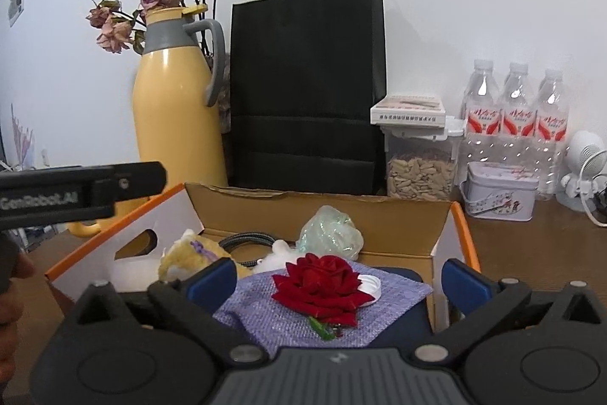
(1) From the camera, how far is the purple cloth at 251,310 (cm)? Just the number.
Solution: 16
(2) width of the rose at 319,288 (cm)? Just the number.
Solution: 5
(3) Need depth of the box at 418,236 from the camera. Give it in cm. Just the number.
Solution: 33
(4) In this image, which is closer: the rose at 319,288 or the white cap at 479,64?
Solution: rose
